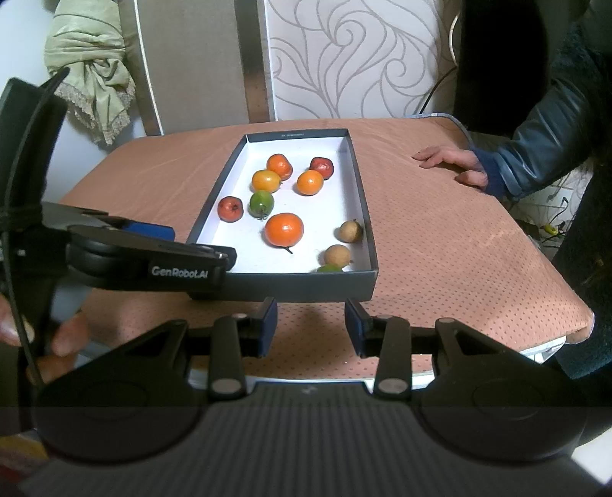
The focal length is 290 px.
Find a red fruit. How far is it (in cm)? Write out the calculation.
Location: (230, 211)
Endpoints: (217, 209), (243, 209)
Size in pixels = 243 - 217 = 26 px
True size ≈ 3.1 cm
Distance = focal length * true size / size in pixels = 290 * 3.1 / 26 = 34.6 cm
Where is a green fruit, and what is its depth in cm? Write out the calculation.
Location: (262, 200)
Endpoints: (254, 217), (267, 191)
Size in pixels = sqrt((267 - 254)^2 + (217 - 191)^2) = 29 px
True size ≈ 3.4 cm
Distance = focal length * true size / size in pixels = 290 * 3.4 / 29 = 34.0 cm
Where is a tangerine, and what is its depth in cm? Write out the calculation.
Location: (309, 183)
Endpoints: (297, 180), (322, 185)
Size in pixels = sqrt((322 - 297)^2 + (185 - 180)^2) = 25 px
True size ≈ 3.3 cm
Distance = focal length * true size / size in pixels = 290 * 3.3 / 25 = 38.3 cm
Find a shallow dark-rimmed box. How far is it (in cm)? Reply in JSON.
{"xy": [343, 200], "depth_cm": 35.8}
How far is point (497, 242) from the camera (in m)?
0.289
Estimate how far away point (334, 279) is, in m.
0.223
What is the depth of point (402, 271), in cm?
26.9
